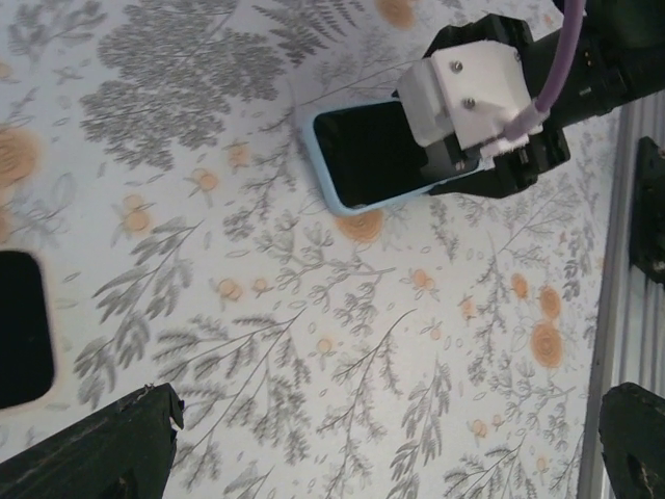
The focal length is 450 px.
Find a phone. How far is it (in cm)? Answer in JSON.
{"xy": [374, 168], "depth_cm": 32.5}
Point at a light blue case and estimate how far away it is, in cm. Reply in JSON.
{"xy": [341, 210], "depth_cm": 30.8}
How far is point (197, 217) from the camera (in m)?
0.26
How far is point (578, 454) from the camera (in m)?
0.37
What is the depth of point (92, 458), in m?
0.07
